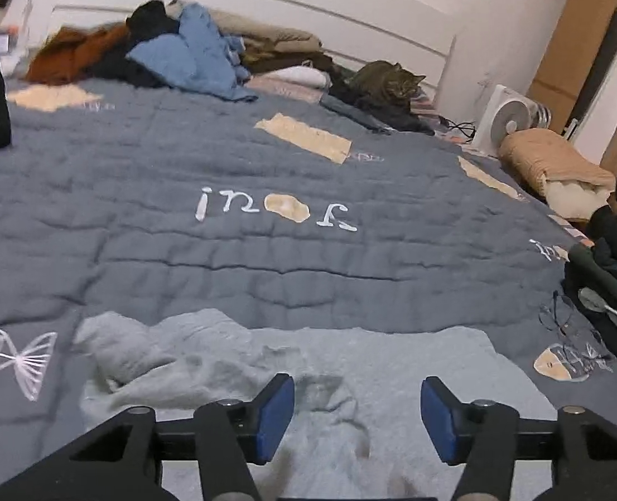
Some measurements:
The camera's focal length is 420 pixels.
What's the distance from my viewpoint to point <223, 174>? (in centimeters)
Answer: 54.6
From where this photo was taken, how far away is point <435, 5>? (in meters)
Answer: 1.588
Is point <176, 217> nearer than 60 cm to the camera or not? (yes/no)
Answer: yes
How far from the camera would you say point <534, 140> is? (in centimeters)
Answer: 152.7
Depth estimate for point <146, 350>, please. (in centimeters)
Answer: 20.1
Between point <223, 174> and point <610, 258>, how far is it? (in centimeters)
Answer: 54.8
